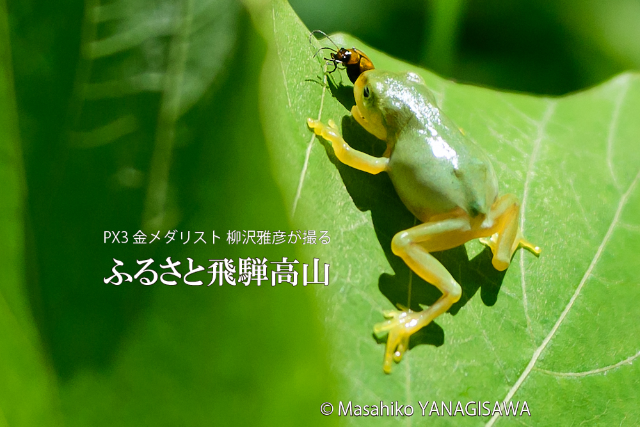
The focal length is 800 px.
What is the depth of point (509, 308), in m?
0.091
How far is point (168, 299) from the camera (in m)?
0.057
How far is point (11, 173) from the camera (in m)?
0.060
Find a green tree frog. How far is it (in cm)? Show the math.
Pixel: (427, 189)
Edges: (394, 74), (458, 297)
Size in pixels = sqrt((458 - 394)^2 + (297 - 74)^2) = 232 px
Actual size: about 2.7 cm
Distance from the camera = focal length * actual size / size in pixels = 800 * 2.7 / 232 = 9.3 cm
